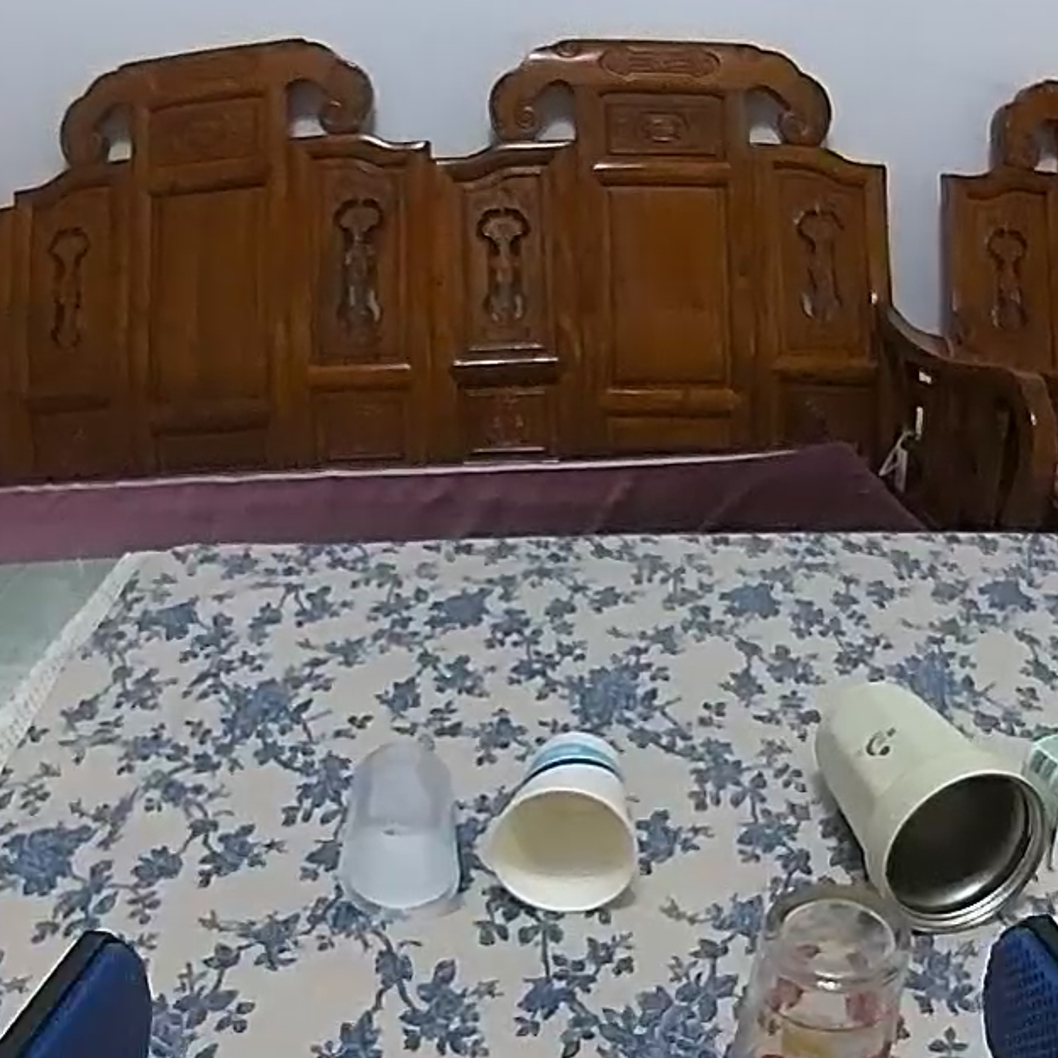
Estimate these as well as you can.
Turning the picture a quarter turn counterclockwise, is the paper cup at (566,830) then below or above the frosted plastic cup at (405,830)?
above
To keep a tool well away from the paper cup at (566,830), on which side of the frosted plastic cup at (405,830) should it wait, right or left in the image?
left
